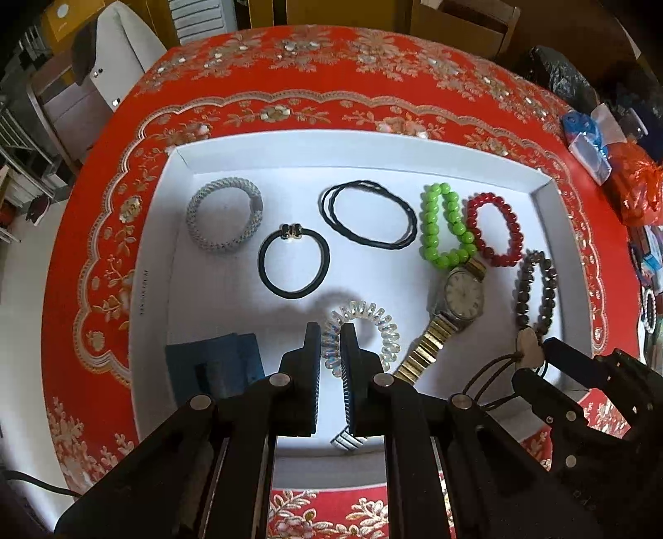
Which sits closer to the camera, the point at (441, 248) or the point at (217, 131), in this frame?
The closer one is the point at (441, 248).
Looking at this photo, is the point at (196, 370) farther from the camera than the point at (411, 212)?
No.
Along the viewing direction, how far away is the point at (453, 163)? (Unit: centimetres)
Roughly 17.5 centimeters from the viewpoint.
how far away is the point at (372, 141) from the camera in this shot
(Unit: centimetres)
Somewhere near 16.0 centimeters.
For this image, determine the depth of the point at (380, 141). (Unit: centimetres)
Around 16.0 centimeters.
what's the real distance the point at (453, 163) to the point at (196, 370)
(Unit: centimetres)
It's about 22.8 centimeters.
